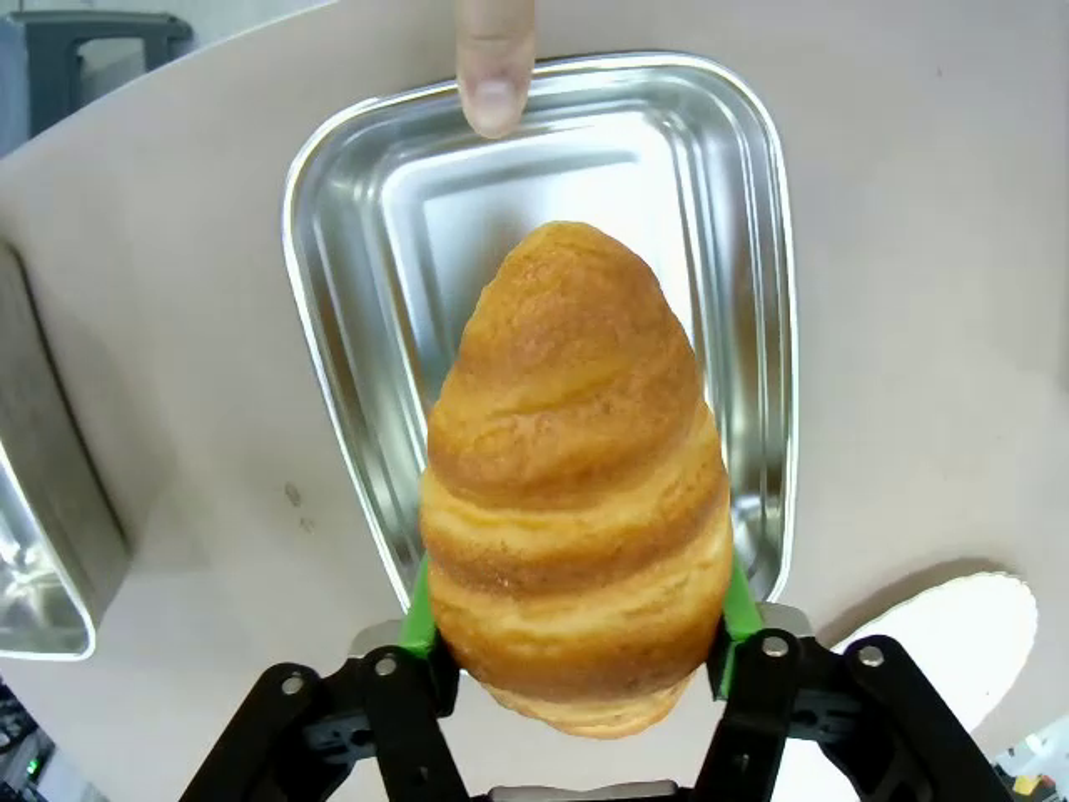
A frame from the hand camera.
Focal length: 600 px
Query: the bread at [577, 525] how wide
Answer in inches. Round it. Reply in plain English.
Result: Close to 2 inches.
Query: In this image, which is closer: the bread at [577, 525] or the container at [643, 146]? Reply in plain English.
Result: The bread, I think.
